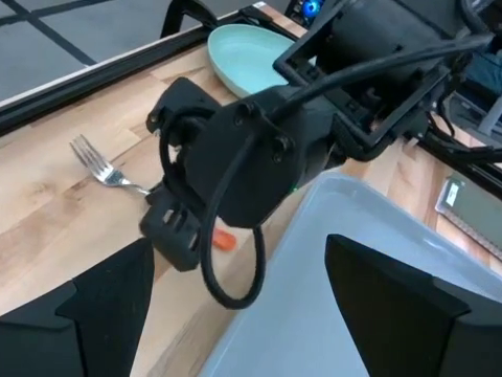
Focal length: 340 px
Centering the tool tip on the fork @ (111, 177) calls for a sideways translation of 4.7 in to the left.
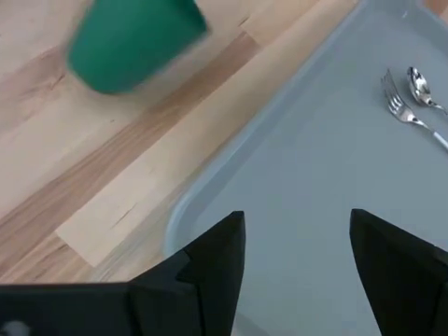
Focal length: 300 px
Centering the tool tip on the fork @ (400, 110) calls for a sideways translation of 5.8 in to the right.
